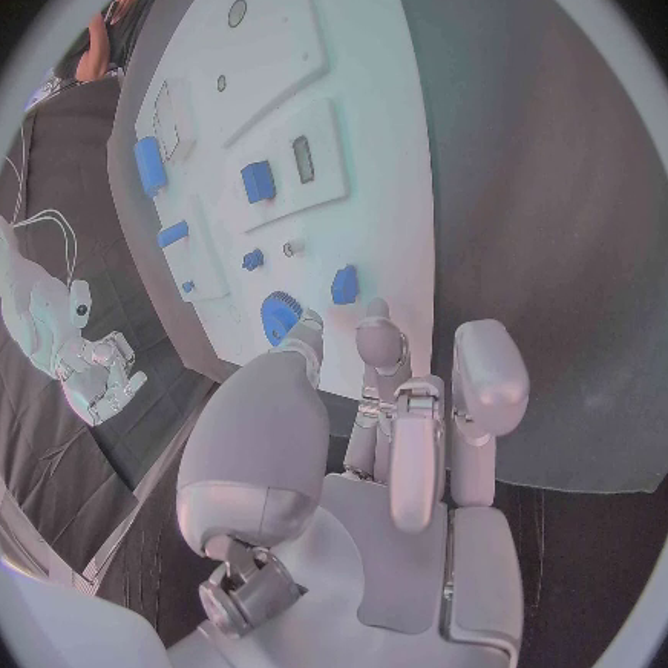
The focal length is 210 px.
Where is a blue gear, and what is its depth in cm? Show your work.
Pixel: (281, 311)
Opposite edges: (264, 330), (292, 297)
Size in pixels = sqrt((292 - 264)^2 + (330 - 297)^2) = 43 px
Actual size: about 4.3 cm
Distance = focal length * actual size / size in pixels = 210 * 4.3 / 43 = 21.0 cm
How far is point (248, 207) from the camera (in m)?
0.153
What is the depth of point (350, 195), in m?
0.119
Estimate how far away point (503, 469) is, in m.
0.180
